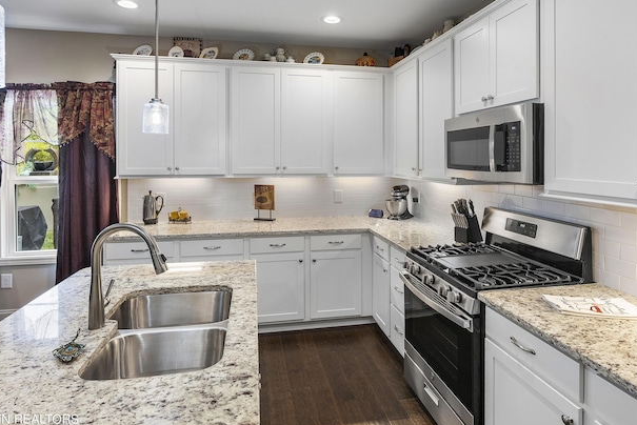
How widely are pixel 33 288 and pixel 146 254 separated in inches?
51.5

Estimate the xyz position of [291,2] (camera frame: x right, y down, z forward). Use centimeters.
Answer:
(-20, -152, 307)

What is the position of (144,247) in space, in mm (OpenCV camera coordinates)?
(-1388, 282, 3396)

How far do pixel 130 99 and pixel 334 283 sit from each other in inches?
91.6

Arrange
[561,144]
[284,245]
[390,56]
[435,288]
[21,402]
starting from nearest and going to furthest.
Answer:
[21,402], [561,144], [435,288], [284,245], [390,56]

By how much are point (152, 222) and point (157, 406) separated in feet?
10.1

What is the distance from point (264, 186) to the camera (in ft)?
12.9

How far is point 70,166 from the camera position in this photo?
12.0 feet

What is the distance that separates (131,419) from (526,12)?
7.48ft

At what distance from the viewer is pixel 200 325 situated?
1.48 metres

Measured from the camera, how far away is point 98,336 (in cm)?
130

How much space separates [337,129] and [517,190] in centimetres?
182

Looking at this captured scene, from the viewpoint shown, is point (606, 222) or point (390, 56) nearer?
point (606, 222)

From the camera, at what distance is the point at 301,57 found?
412cm

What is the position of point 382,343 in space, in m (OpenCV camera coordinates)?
(0.52, 1.06, 3.42)

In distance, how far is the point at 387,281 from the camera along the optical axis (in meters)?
3.26

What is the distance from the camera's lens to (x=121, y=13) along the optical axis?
3.30 m

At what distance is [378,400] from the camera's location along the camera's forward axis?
2.59 meters

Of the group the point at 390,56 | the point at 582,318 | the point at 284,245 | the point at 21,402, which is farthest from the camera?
the point at 390,56

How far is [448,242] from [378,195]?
1.48 m

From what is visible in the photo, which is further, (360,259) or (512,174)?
(360,259)

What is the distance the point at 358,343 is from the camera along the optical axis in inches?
135

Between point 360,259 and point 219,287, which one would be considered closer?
point 219,287
